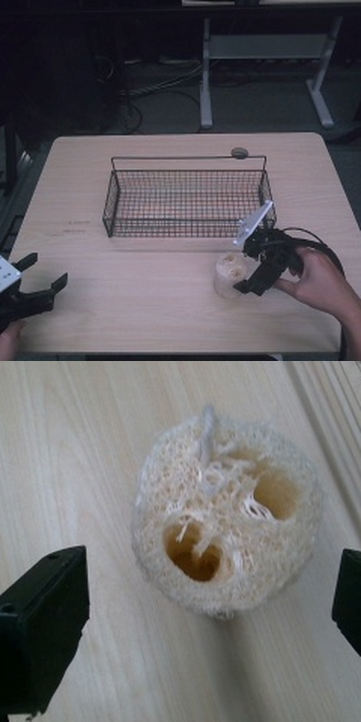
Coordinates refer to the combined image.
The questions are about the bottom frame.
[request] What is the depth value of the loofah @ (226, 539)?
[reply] 10.4 cm
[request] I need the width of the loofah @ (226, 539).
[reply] 5.7 cm
